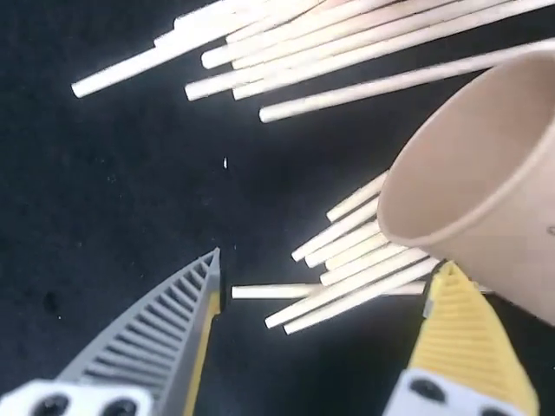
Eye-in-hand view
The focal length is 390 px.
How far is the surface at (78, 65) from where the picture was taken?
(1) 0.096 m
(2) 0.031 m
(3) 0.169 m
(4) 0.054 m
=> 3
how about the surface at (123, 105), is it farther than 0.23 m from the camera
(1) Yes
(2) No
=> 2
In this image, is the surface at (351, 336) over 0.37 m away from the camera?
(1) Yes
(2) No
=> 2
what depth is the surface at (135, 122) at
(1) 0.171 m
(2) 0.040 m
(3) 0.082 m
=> 1
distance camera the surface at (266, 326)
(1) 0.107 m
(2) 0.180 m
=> 2
